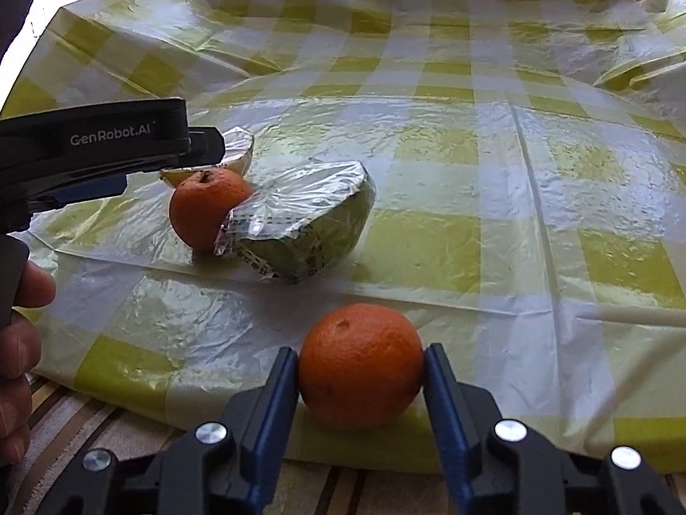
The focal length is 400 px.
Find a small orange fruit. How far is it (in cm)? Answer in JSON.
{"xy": [362, 359], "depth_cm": 10.1}
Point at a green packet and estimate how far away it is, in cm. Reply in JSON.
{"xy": [305, 219], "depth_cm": 14.2}
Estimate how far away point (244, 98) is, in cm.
38.7
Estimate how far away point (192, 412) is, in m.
0.134
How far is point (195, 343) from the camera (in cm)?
15.4
